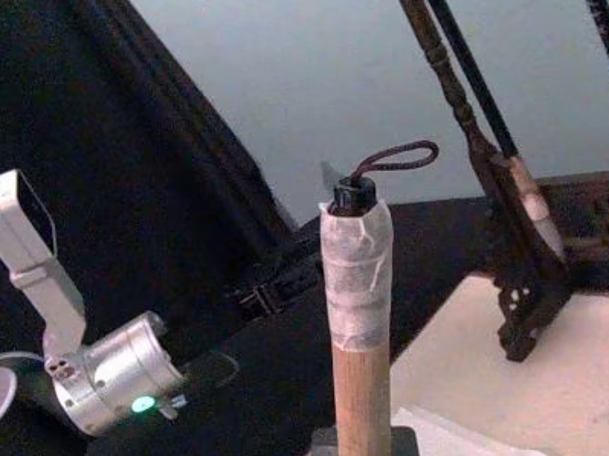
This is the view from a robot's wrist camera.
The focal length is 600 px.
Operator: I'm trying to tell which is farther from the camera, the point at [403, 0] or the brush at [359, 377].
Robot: point at [403, 0]
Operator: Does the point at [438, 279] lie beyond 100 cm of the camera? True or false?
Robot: false
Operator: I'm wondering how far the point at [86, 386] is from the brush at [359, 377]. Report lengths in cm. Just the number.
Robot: 31.2
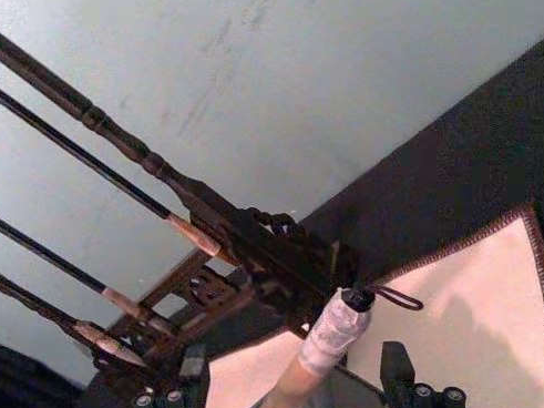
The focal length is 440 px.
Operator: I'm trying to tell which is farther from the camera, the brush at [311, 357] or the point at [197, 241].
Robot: point at [197, 241]
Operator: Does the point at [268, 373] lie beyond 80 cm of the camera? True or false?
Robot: false
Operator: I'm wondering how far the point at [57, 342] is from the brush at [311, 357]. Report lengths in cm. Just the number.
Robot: 89.2
